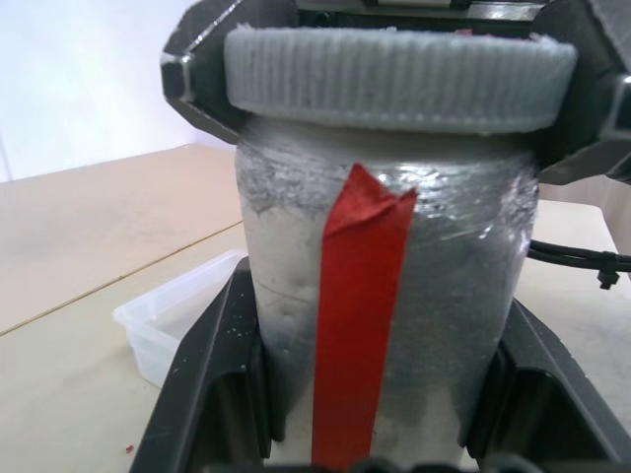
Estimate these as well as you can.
Prompt: How far does point (x=19, y=325) sit from point (x=221, y=123) in centimetres?
Response: about 27.7 cm

Prompt: How far does point (x=598, y=350) sit from point (x=436, y=322) in centimetres?
Response: about 26.5 cm

Prompt: How far does point (x=503, y=430) sit from point (x=343, y=410) in centimetres?
Response: about 2.8 cm

Prompt: How far does point (x=343, y=410) lie from the point of view of this shot in centimetres?
Response: about 5.9 cm

